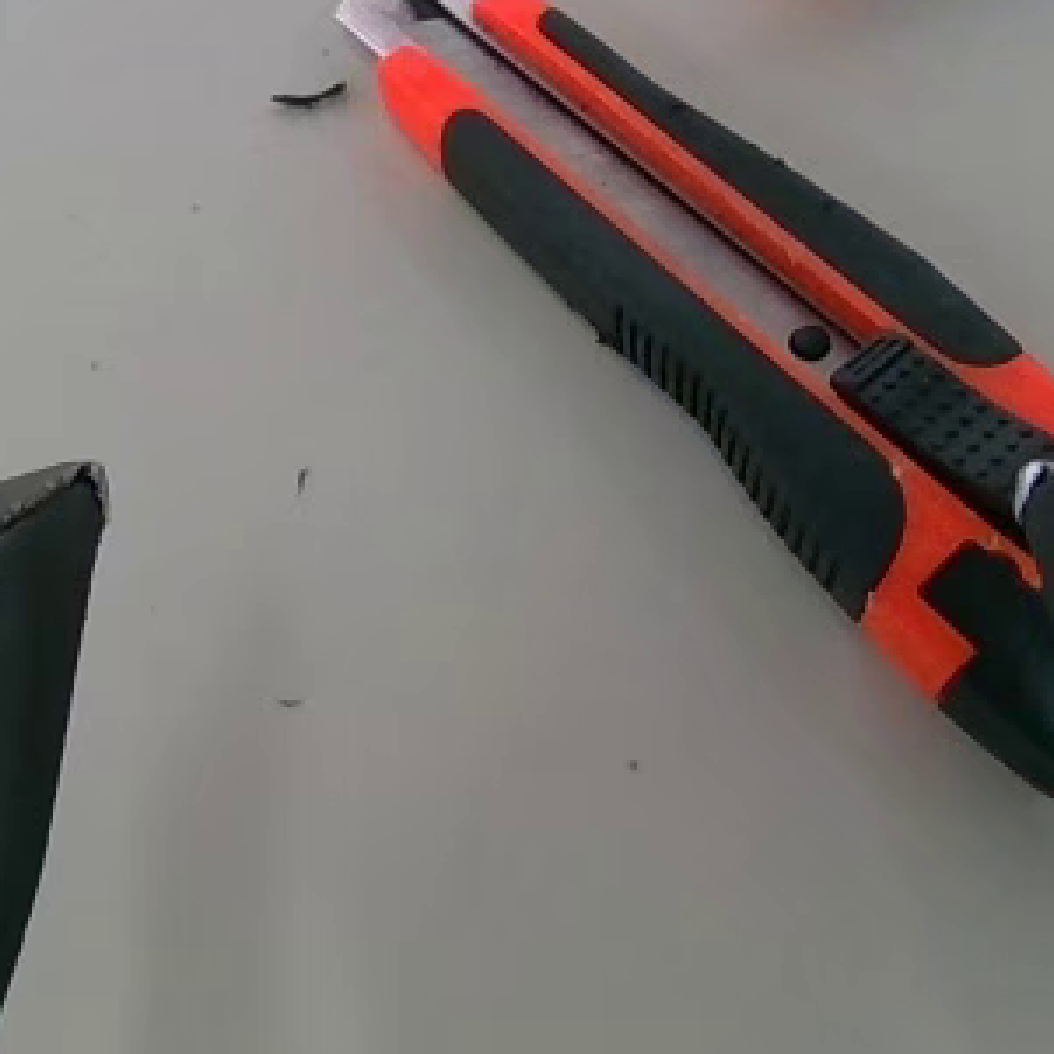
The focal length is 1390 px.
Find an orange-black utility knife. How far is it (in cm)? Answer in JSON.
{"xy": [870, 404], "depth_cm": 15.9}
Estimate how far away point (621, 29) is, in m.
0.209
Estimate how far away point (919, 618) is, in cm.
14.9
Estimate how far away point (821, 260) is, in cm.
17.3
